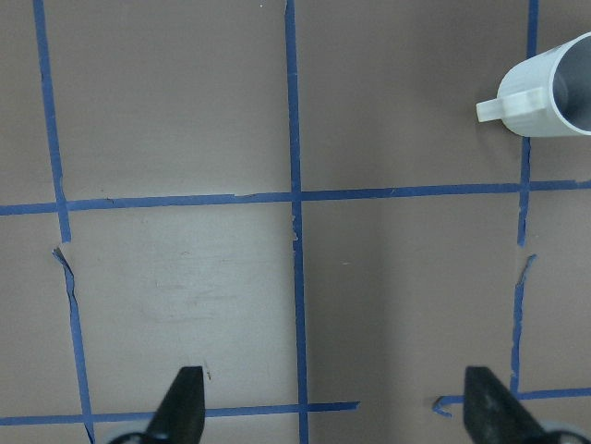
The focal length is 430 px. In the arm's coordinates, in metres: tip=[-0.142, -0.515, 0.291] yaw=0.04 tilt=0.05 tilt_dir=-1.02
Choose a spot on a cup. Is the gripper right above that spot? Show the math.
Cup: at (542, 101)
Where the gripper would land: (303, 236)
Error right in the picture ≈ 0.193 m
Error up in the picture ≈ 0.125 m
Picture right, in the arm's axes = (cos(yaw), sin(yaw)) = (cos(0.04), sin(0.04)) = (0.999, 0.040)
Picture up, in the arm's axes = (-sin(yaw), cos(yaw)) = (-0.040, 0.999)
Move = error right × picture right + error up × picture up = 0.193 × (0.999, 0.040) + 0.125 × (-0.040, 0.999) = (0.188, 0.133) m
Goal = tip + move = (-0.142, -0.515) + (0.188, 0.133) = (0.046, -0.382) m
Distance to move = √(0.188² + 0.133²) = 0.230 m
Lined up (within 0.02 m)? 0.230 ≥ 0.02, so no
